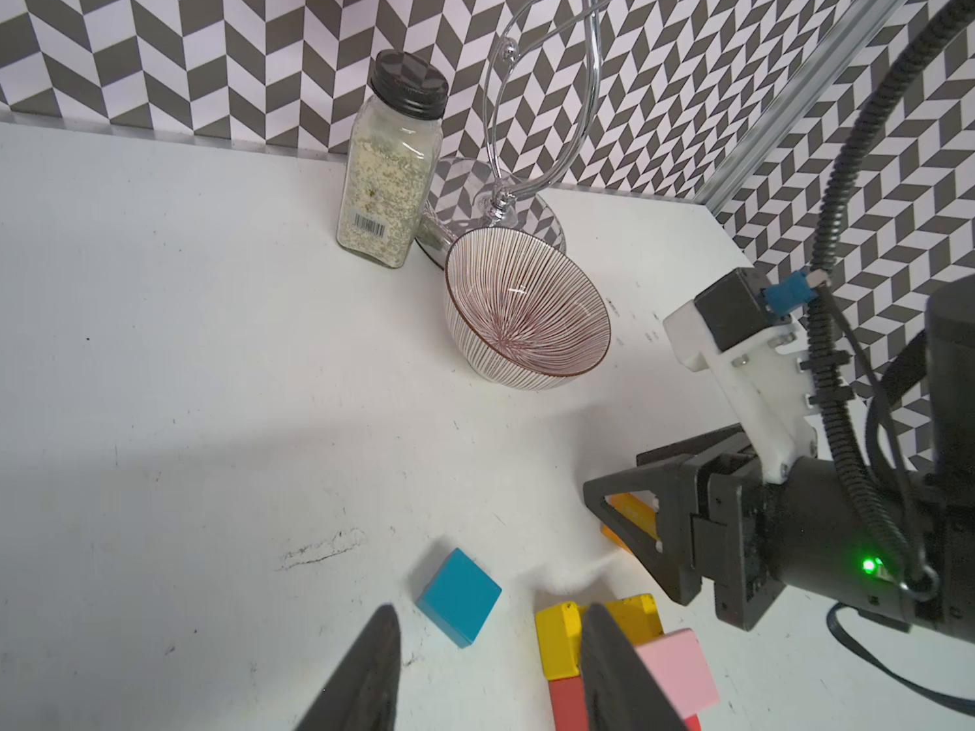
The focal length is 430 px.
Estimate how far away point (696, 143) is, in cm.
58.0
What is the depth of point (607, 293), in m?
0.421
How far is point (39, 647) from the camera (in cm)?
15.5
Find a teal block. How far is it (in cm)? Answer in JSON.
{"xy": [458, 596], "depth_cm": 20.6}
